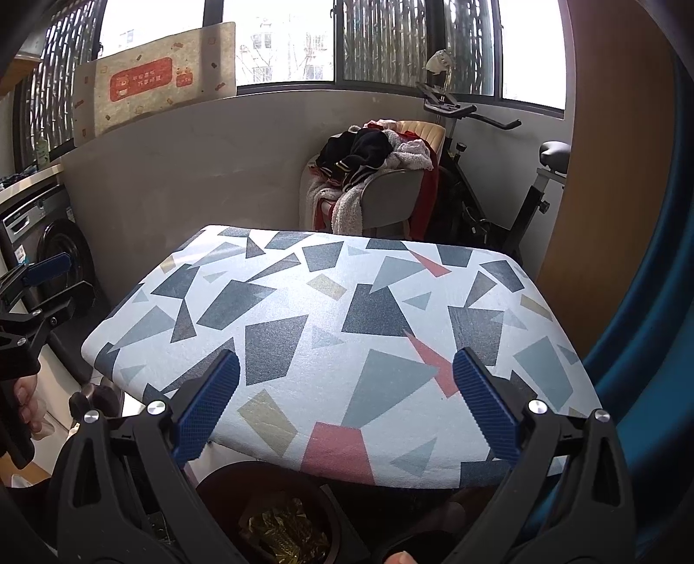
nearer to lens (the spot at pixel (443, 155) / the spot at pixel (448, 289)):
The spot at pixel (448, 289).
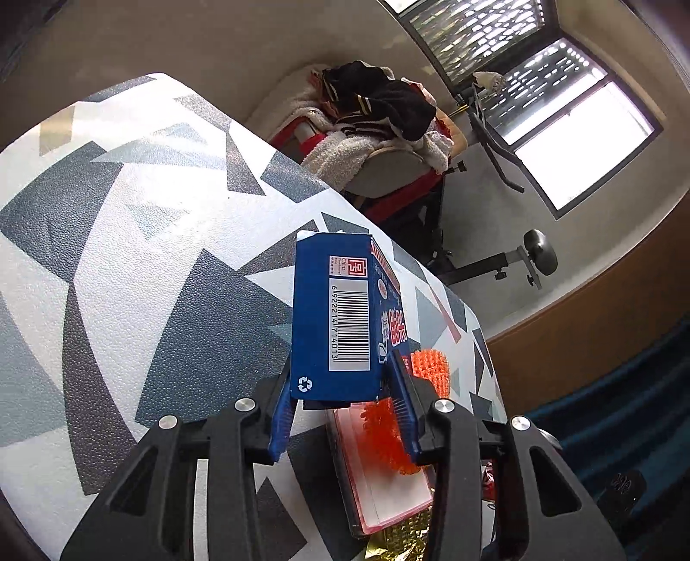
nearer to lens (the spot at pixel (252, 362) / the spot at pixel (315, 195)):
The spot at pixel (252, 362).
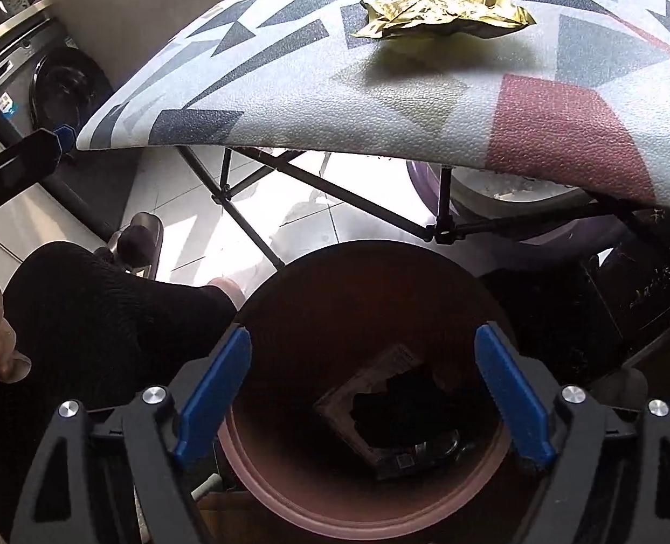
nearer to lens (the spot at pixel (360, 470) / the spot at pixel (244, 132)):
The spot at pixel (244, 132).
